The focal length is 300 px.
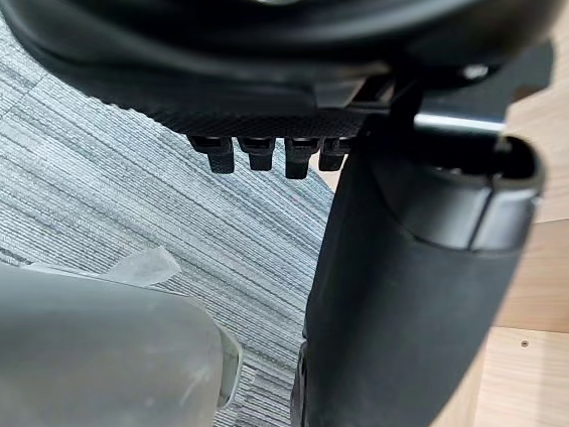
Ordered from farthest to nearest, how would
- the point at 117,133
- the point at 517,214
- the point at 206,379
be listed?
the point at 117,133 > the point at 206,379 > the point at 517,214

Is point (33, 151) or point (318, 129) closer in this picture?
point (318, 129)

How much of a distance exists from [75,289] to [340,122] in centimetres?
9.0

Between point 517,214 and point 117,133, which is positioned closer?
point 517,214

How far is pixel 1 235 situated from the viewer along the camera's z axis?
1.247ft

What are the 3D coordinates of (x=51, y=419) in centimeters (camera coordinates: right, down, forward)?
(-5.5, 4.8, 6.9)

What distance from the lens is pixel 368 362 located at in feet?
0.185

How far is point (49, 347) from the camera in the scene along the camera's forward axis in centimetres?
7.5

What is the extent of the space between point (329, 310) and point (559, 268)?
53.6cm

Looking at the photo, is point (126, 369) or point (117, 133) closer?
point (126, 369)

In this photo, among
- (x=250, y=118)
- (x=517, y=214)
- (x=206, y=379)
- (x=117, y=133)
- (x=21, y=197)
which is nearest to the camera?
(x=517, y=214)

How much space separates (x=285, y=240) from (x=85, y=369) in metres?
0.503

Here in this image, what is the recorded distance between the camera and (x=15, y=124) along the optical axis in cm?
40.8

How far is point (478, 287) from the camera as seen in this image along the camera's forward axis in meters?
0.050

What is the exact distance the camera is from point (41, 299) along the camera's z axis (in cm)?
8.1

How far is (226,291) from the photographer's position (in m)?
0.505

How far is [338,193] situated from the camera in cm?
6.5

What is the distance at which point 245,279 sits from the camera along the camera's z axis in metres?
0.524

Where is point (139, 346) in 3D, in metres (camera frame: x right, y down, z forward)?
(-0.043, 0.039, 0.088)

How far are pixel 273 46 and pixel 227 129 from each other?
0.036 m

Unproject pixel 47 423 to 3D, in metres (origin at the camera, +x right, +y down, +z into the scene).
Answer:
(-0.055, 0.049, 0.068)

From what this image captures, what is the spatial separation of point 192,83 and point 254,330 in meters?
0.520

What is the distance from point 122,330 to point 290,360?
51.1 cm
